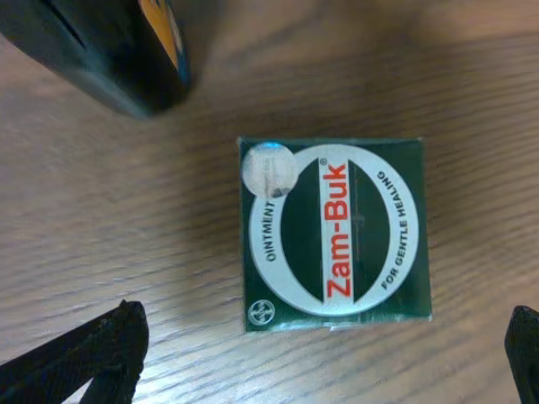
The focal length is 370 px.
How far is the green ointment box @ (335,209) displaced vertically from the end effector's aim, in the end effector frame? Use centimeters. Just the number. Positive means down.
-2.0

Give the distance from the end effector fingertips to the bottle. Use centimeters. Just the number.
8.8

lateral delta fingertips to the green ointment box
Use centimeters. Just the number. Positive means left.
-0.3

